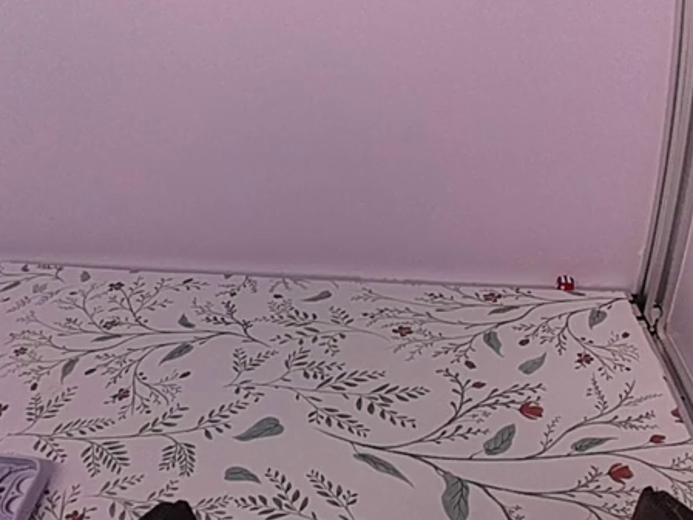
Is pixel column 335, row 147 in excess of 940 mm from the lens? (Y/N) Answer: N
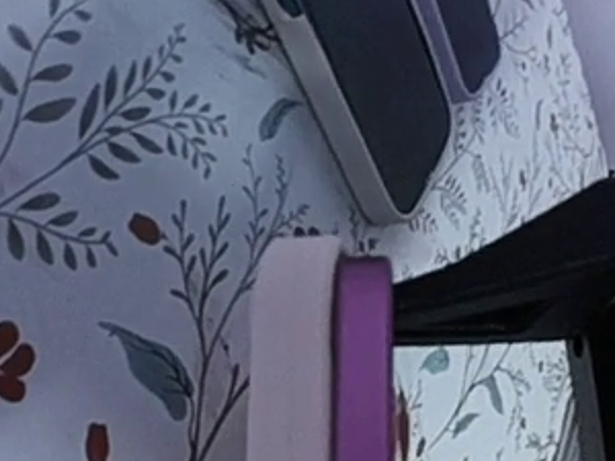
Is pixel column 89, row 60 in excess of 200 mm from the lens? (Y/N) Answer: N
